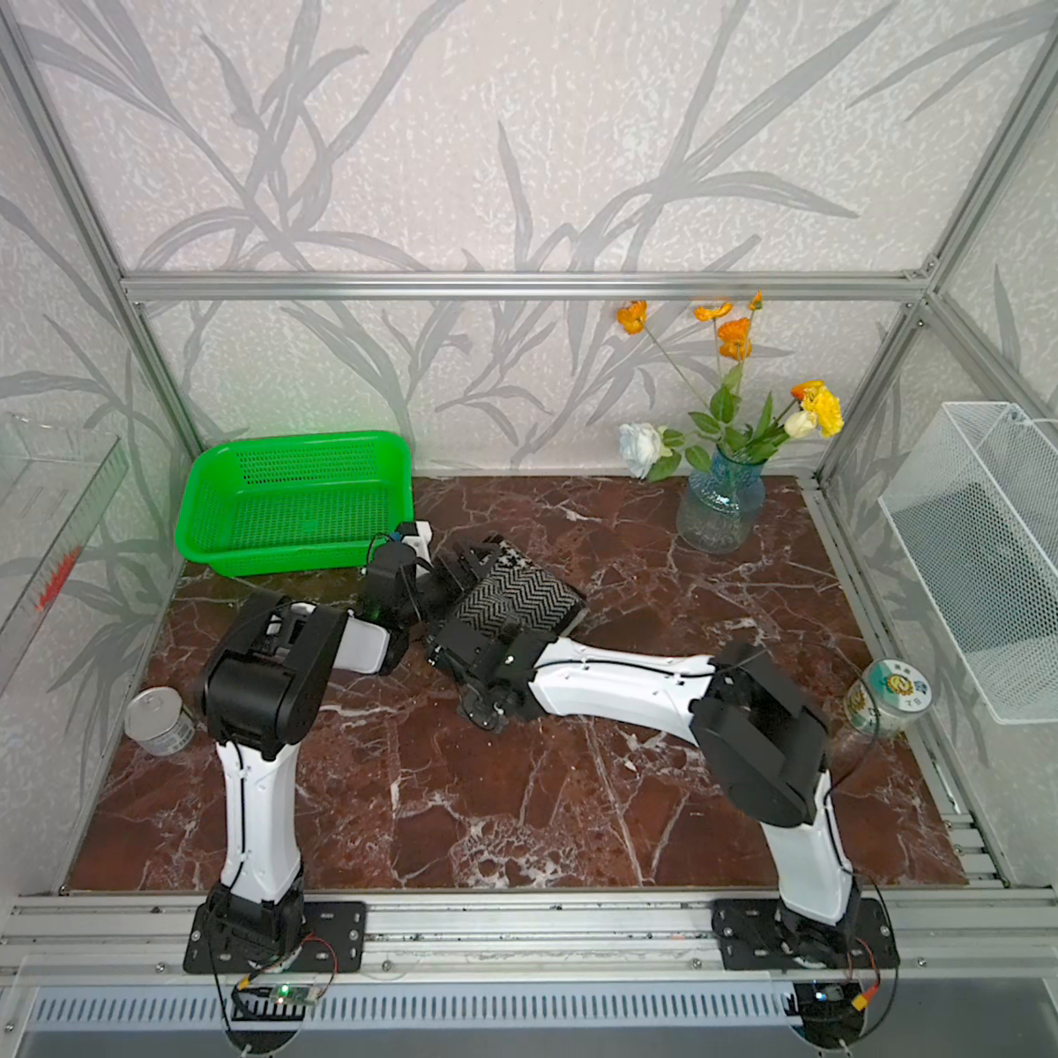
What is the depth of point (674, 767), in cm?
88.1
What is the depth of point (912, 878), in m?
0.80
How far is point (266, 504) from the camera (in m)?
1.19
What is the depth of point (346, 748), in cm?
90.3
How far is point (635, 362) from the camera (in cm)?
109.7
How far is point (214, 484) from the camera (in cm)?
114.2
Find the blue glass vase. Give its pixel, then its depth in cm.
(719, 505), 103.2 cm
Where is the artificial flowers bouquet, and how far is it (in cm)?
(742, 425), 97.9 cm
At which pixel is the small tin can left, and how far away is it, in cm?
(147, 721), 86.7 cm
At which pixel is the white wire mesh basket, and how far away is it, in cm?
(965, 502), 94.3 cm
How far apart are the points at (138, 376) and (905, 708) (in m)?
1.23
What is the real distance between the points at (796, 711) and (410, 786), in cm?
52.9
